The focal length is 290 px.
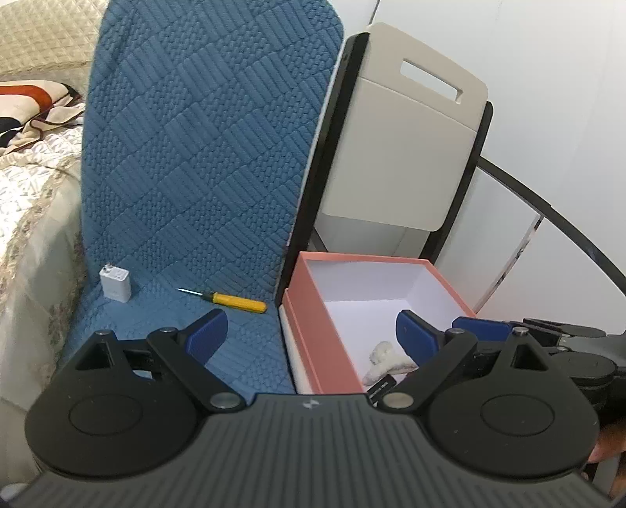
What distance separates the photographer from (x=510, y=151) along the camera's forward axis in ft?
1.74

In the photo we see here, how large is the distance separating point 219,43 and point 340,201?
322 mm

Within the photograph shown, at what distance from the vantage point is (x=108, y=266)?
1.344 ft

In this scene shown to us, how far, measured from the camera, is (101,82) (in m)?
0.28

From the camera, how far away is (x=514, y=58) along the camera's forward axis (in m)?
0.47

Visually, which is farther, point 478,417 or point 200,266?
point 200,266

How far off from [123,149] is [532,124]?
2.573 ft

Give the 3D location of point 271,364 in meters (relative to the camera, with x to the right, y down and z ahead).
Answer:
(-0.064, 0.185, 0.429)

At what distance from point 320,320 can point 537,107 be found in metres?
0.64

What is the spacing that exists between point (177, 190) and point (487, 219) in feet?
2.06

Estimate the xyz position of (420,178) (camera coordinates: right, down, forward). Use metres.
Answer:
(0.206, -0.131, 0.520)

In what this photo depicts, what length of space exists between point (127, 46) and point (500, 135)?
2.493 feet

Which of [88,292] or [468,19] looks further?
[468,19]

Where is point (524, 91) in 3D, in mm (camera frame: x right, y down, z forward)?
(490, -361, 467)

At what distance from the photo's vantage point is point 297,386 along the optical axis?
42.2cm

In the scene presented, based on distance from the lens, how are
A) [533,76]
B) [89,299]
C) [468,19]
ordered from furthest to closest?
1. [468,19]
2. [533,76]
3. [89,299]

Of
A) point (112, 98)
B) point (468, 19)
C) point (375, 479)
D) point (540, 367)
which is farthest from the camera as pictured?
point (468, 19)

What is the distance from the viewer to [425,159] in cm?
50.0

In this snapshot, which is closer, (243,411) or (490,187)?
(243,411)

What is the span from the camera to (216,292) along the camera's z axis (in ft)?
1.67

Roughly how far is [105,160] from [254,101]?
0.24m

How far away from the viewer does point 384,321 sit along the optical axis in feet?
1.94

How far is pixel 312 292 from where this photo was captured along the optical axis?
1.430 ft
